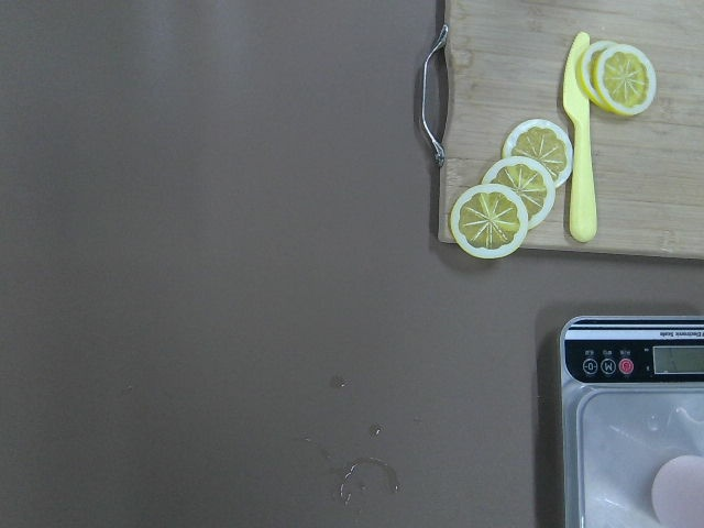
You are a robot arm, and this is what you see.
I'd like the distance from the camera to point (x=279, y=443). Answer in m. 0.382
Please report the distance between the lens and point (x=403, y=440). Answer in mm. 391
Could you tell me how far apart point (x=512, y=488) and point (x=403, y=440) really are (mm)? 94
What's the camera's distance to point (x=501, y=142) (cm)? 40.1
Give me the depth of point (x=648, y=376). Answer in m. 0.392
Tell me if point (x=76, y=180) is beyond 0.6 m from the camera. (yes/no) no
